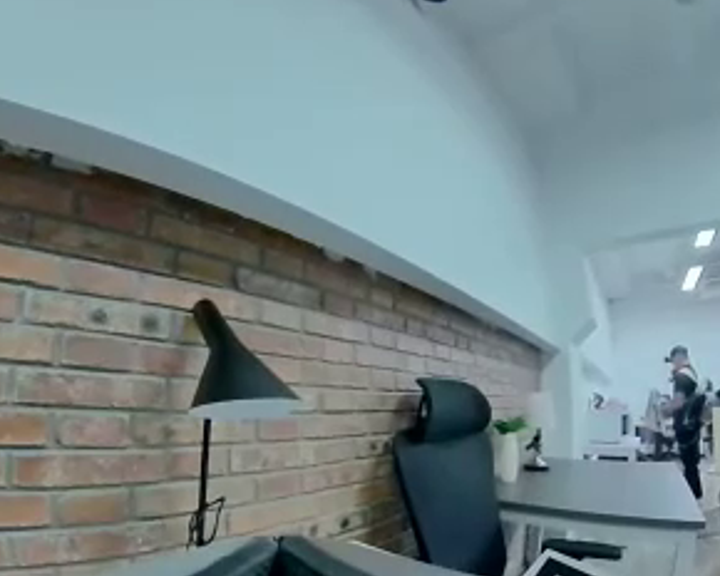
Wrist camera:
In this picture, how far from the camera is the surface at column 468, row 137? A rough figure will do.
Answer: About 1.63 metres.
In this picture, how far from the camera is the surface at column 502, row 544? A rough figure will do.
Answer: About 1.05 metres.
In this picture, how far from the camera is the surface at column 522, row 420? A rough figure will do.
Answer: About 1.56 metres.
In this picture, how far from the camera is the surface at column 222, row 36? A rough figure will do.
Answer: About 0.64 metres.
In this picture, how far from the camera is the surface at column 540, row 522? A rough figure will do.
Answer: About 1.10 metres.
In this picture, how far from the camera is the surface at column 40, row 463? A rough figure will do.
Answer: About 0.36 metres.
